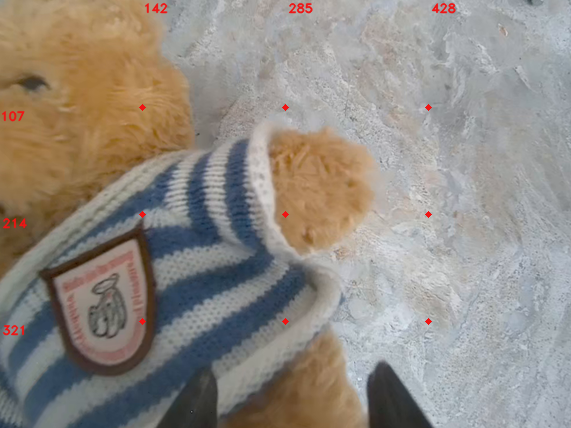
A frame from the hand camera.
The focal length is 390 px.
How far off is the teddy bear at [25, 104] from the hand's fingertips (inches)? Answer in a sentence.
The Euclidean distance from the gripper fingertips to the teddy bear at [25, 104] is 4.5 inches.

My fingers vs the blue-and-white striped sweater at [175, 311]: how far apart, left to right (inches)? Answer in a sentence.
In the left-right direction, the blue-and-white striped sweater at [175, 311] is displaced from the claw by 1.3 inches to the left.

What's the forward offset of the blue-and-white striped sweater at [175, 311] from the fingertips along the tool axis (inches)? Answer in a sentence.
Along the tool axis, the blue-and-white striped sweater at [175, 311] sits beyond the tool tip by 0.9 inches.

